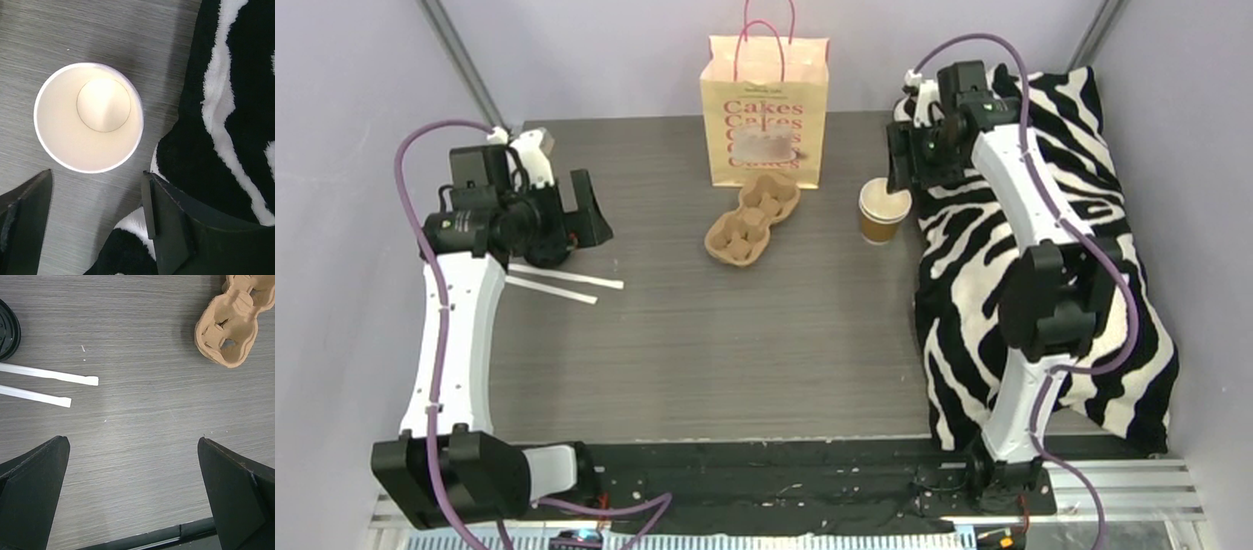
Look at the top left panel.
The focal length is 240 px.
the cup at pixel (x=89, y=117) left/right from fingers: 1.3 cm left.
